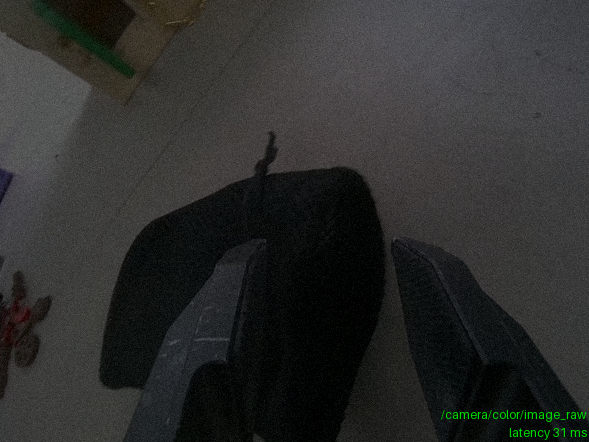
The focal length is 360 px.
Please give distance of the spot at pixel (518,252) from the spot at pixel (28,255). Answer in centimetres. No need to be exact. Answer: 36 centimeters
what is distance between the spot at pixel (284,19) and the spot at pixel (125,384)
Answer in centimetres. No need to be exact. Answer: 22 centimeters
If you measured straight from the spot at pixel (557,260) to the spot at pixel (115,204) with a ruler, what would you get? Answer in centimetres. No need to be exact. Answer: 25 centimeters
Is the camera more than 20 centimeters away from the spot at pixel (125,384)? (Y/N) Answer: N
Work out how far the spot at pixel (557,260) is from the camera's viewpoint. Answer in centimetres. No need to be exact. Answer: 10 centimeters
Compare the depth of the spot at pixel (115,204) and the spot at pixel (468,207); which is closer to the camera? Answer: The spot at pixel (468,207)
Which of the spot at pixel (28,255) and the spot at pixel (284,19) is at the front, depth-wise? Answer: The spot at pixel (284,19)
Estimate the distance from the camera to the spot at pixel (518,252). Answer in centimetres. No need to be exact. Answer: 10 centimeters
